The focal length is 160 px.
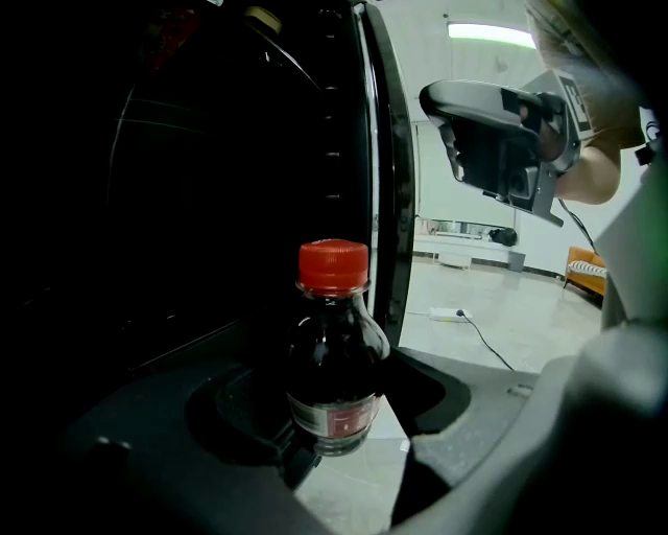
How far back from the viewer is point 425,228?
243.3 centimetres

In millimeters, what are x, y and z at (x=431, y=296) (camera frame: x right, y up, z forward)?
(672, -187, 972)

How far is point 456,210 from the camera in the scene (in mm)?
2242

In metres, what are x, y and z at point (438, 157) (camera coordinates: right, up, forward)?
(1.906, 2.026, 2.183)

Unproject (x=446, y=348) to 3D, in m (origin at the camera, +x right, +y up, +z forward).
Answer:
(0.436, -0.308, 0.496)

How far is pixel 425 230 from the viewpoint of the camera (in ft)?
8.000

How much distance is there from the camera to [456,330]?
58.7 centimetres

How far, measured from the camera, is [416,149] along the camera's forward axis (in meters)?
2.338

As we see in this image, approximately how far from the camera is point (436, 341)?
1.783ft

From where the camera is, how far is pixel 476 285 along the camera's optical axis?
1.132 meters

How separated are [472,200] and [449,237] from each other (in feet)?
2.736

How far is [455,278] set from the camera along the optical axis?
1362mm

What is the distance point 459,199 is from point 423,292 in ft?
7.730

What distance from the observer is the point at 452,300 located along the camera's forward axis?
0.893 meters

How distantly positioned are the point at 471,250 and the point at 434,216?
0.854 meters
